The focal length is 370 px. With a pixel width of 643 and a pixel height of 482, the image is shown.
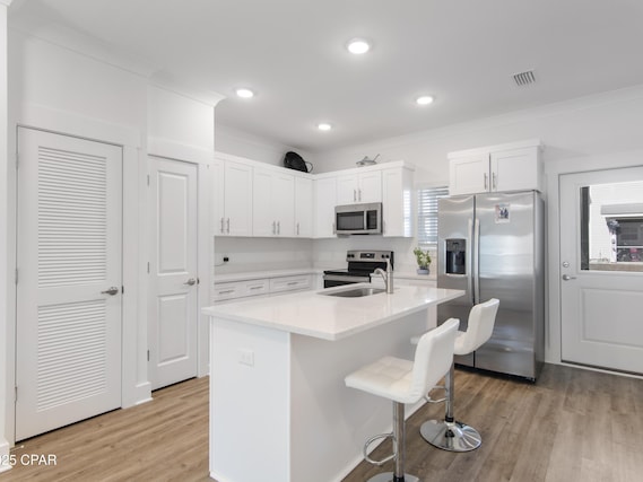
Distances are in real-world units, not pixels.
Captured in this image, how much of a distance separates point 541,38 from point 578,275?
2332 millimetres

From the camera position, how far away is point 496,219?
11.3 ft

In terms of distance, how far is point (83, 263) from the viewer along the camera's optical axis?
2665mm

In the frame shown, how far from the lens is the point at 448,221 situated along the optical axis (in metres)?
3.74

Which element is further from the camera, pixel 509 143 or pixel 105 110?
pixel 509 143

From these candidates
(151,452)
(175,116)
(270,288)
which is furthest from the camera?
(270,288)

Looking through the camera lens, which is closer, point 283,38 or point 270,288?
point 283,38

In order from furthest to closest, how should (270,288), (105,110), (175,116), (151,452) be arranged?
(270,288)
(175,116)
(105,110)
(151,452)

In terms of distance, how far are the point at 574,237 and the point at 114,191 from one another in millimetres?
4206

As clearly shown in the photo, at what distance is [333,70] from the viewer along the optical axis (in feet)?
9.80

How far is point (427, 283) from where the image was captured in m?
4.21

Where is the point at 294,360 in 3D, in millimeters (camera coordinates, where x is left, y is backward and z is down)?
(122, -1698, 554)

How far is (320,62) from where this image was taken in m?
2.87

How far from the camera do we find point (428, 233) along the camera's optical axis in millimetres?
4601

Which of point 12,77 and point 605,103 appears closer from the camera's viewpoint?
point 12,77

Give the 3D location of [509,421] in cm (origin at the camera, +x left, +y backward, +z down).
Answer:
(-133, -252, 127)

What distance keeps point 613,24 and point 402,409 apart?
2.73 metres

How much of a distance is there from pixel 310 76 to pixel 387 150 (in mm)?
2107

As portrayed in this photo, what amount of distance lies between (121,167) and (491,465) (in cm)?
321

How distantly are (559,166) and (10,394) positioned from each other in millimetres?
4852

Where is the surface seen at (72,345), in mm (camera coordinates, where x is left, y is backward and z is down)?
(1720, -2616, 729)

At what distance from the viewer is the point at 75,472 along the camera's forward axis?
2.06m

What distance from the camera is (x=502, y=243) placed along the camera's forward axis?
340 cm
